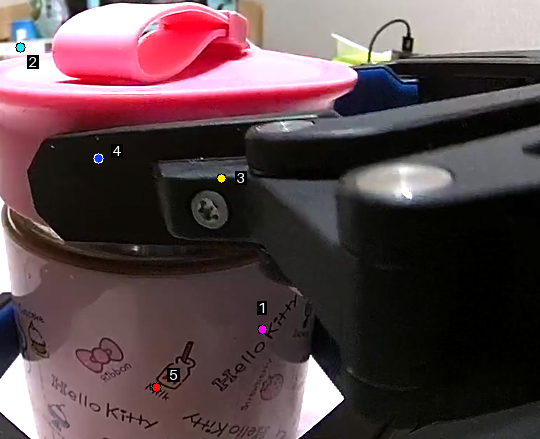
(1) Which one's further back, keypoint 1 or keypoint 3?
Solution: Keypoint 1.
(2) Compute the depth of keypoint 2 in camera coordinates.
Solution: 96.1 centimeters.
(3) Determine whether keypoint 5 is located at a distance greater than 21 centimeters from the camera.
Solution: No.
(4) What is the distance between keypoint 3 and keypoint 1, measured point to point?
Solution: 3.9 centimeters.
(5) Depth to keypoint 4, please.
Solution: 8.1 centimeters.
